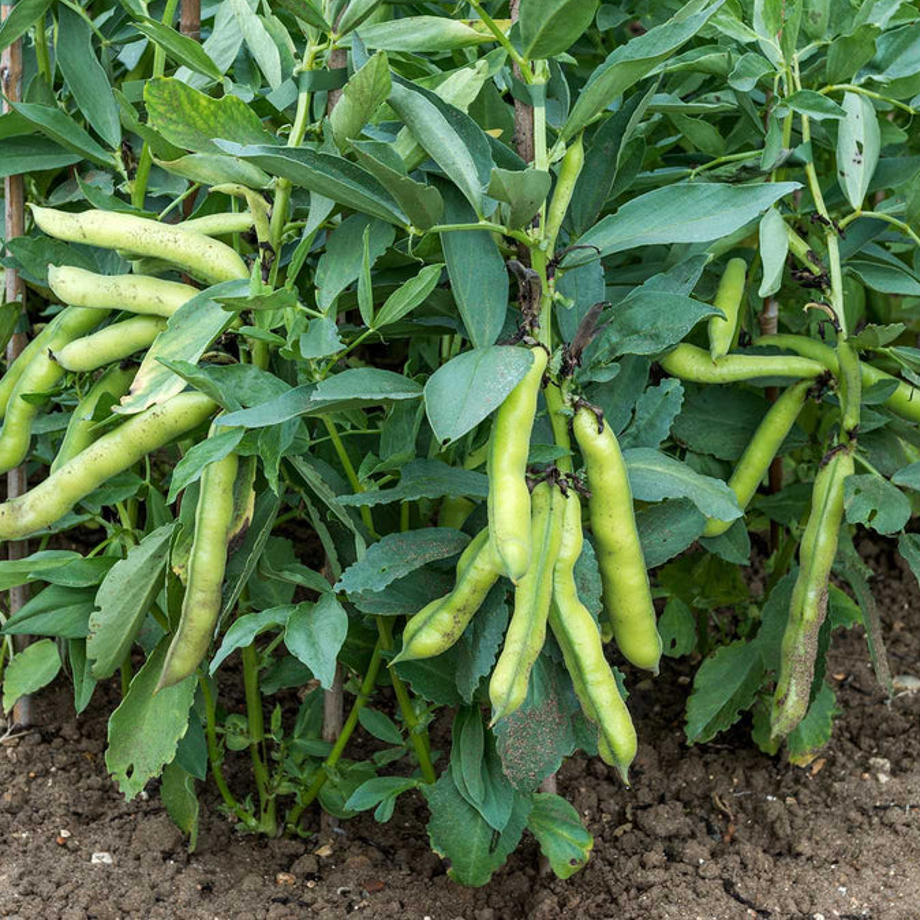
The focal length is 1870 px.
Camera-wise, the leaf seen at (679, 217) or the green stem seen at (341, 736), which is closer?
the leaf
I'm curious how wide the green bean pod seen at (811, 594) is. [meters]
~0.019 m
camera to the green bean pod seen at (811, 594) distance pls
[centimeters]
~105.2 cm
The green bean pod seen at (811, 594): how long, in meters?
~0.171 m
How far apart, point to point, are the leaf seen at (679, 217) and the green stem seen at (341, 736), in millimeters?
~382 mm
